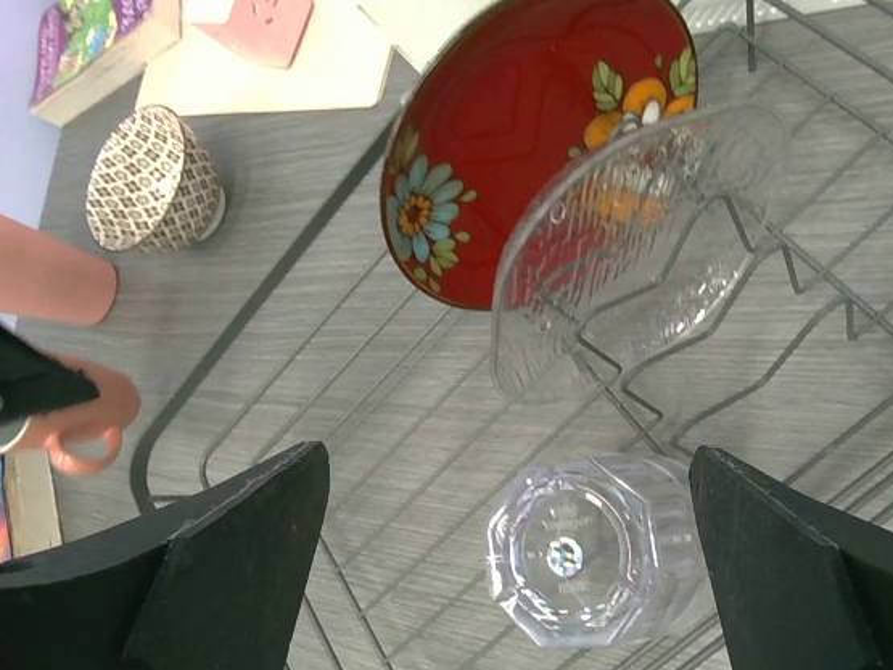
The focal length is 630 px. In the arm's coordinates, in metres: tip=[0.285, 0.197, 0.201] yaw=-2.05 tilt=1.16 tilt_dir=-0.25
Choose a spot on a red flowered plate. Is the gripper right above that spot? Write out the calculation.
Red flowered plate: pixel (544, 79)
Where the gripper would land: (613, 485)
Offset right in the image ≈ -0.022 m
Offset up in the image ≈ 0.163 m
Image right, in the arm's axes = (cos(yaw), sin(yaw)) = (cos(-2.05), sin(-2.05)) = (-0.461, -0.887)
Image up, in the arm's axes = (-sin(yaw), cos(yaw)) = (0.887, -0.461)
Move = offset right × image right + offset up × image up = -0.022 × (-0.461, -0.887) + 0.163 × (0.887, -0.461) = (0.155, -0.056) m
Goal = tip + move = (0.285, 0.197) + (0.155, -0.056) = (0.440, 0.141) m
Distance to move = √(0.155² + (-0.056)²) = 0.165 m
Lined up (within 0.02 m)? 0.165 ≥ 0.02, so no
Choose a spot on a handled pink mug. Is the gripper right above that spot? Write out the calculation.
Handled pink mug: pixel (98, 419)
Where the gripper would land: (613, 485)
Offset right in the image ≈ -0.377 m
Offset up in the image ≈ 0.057 m
Image right, in the arm's axes = (cos(yaw), sin(yaw)) = (cos(-2.05), sin(-2.05)) = (-0.461, -0.887)
Image up, in the arm's axes = (-sin(yaw), cos(yaw)) = (0.887, -0.461)
Move = offset right × image right + offset up × image up = -0.377 × (-0.461, -0.887) + 0.057 × (0.887, -0.461) = (0.224, 0.308) m
Goal = tip + move = (0.285, 0.197) + (0.224, 0.308) = (0.509, 0.505) m
Distance to move = √(0.224² + 0.308²) = 0.381 m
Lined up (within 0.02 m)? 0.381 ≥ 0.02, so no
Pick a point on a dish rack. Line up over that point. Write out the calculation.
Dish rack: pixel (863, 371)
Where the gripper would land: (613, 485)
Offset right in the image ≈ 0.082 m
Offset up in the image ≈ 0.056 m
Image right, in the arm's axes = (cos(yaw), sin(yaw)) = (cos(-2.05), sin(-2.05)) = (-0.461, -0.887)
Image up, in the arm's axes = (-sin(yaw), cos(yaw)) = (0.887, -0.461)
Move = offset right × image right + offset up × image up = 0.082 × (-0.461, -0.887) + 0.056 × (0.887, -0.461) = (0.012, -0.099) m
Goal = tip + move = (0.285, 0.197) + (0.012, -0.099) = (0.297, 0.098) m
Distance to move = √(0.012² + (-0.099)²) = 0.100 m
Lined up already (within 0.02 m)? 0.100 ≥ 0.02, so no
